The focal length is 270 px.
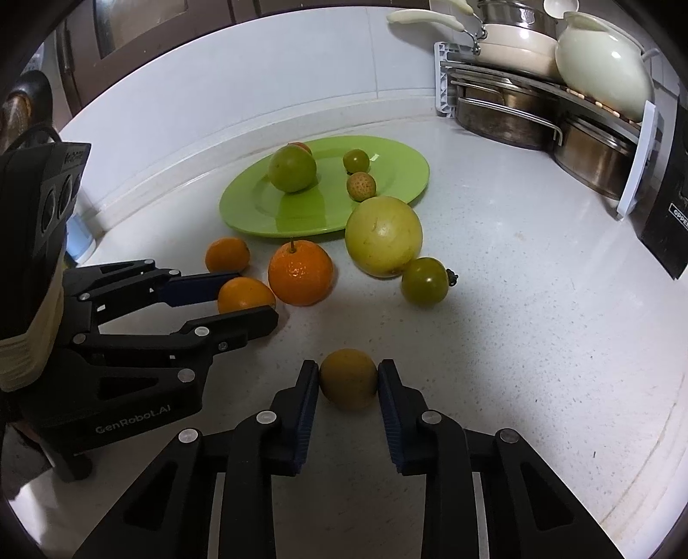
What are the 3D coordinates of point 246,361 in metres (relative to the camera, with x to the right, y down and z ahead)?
(-0.061, 0.040, 0.147)

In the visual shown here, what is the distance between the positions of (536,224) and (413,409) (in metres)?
0.216

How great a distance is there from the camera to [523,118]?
27.0 centimetres

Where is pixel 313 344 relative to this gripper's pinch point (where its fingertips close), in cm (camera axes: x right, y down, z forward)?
(-2.1, -0.9, 2.0)

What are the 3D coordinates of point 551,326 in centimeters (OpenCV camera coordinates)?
(13.0, 2.0, 13.2)

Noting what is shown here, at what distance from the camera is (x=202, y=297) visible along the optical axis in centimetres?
14.9

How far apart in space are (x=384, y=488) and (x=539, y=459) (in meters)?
0.072

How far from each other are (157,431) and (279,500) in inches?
3.62

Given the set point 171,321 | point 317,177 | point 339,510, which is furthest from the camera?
point 317,177

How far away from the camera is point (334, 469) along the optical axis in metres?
0.104

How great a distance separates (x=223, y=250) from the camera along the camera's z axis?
0.178m

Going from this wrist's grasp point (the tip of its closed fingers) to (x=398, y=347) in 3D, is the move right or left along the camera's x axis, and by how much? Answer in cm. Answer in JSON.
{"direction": "right", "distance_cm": 2.7}

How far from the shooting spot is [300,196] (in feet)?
0.818

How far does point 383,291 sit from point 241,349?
3.79 inches

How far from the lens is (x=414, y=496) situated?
91mm

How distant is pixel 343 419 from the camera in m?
0.120

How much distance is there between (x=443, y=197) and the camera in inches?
9.00

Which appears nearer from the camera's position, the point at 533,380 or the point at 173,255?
the point at 533,380

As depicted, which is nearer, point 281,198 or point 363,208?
point 363,208

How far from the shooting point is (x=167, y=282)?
5.07 inches

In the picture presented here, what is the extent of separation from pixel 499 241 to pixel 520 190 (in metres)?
0.112

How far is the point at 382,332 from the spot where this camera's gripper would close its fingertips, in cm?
3.1

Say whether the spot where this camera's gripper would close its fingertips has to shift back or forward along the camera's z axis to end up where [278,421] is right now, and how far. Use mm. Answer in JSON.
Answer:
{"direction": "back", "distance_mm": 55}

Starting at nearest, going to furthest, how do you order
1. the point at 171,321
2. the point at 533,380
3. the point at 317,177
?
the point at 533,380 < the point at 171,321 < the point at 317,177

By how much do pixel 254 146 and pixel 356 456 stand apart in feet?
1.500

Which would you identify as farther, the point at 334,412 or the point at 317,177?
the point at 317,177

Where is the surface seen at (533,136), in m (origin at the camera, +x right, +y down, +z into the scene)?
(0.301, -0.258, 0.291)
